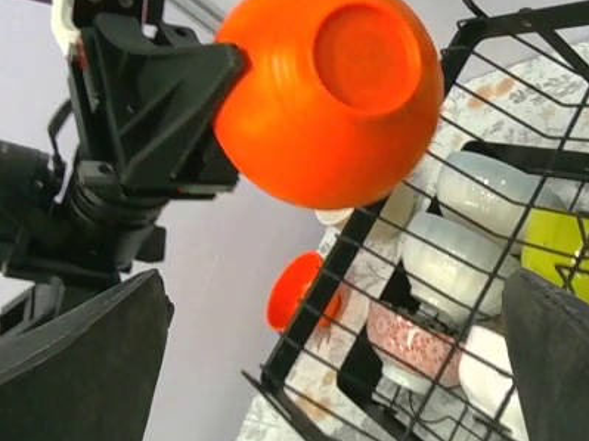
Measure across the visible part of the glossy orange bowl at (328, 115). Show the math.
Physical size ≈ 8.7 cm
Edge pixels: (235, 86), (441, 93)
Size in pixels = √((441 - 235)² + (93 - 86)²) = 206 px
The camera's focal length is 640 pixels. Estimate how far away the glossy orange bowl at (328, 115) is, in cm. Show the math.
Depth = focal length · physical size / size in pixels = 640 · 8.7 / 206 = 27.0 cm
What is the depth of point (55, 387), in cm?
9.1
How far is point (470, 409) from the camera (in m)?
0.570
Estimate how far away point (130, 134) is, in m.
0.294
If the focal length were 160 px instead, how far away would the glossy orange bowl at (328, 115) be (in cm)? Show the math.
Depth = focal length · physical size / size in pixels = 160 · 8.7 / 206 = 6.8 cm
